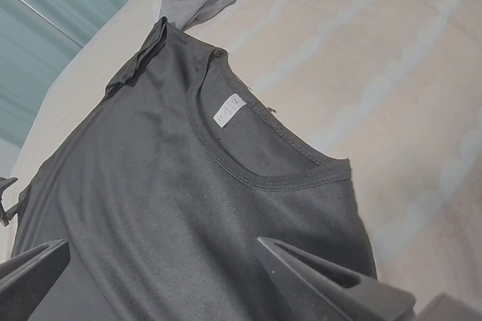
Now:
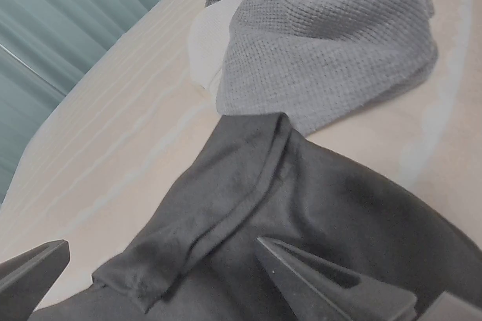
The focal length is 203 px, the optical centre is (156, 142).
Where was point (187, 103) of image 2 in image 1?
hidden
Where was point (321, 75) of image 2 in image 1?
[178, 10]
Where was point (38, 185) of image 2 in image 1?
[67, 96]
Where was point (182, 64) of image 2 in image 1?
[155, 15]
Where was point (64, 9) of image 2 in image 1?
out of view
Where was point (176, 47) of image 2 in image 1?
[156, 6]
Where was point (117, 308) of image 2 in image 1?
[109, 101]
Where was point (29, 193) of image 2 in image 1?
[59, 104]
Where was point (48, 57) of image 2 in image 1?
[67, 14]
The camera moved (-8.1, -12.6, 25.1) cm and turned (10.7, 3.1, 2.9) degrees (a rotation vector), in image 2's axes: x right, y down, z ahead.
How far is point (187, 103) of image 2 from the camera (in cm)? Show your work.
Match in image 1: hidden, so can't triangulate
Estimated depth ≈ 21.4 cm
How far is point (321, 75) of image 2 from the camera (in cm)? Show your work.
Match in image 1: (178, 10)
Lens distortion: too large to triangulate
Estimated depth ≈ 8.9 cm
